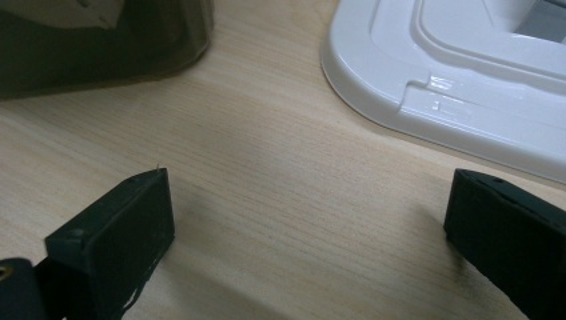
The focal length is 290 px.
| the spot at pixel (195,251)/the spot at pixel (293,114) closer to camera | spot at pixel (195,251) |
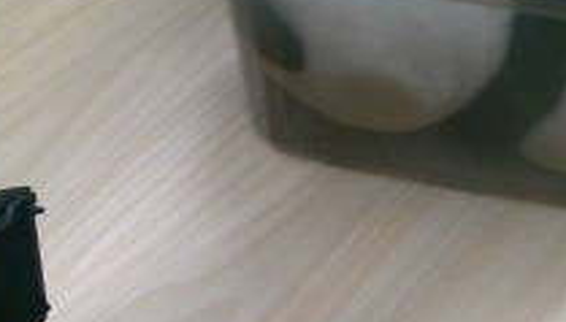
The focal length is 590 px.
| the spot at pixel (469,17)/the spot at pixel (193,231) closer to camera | spot at pixel (469,17) |
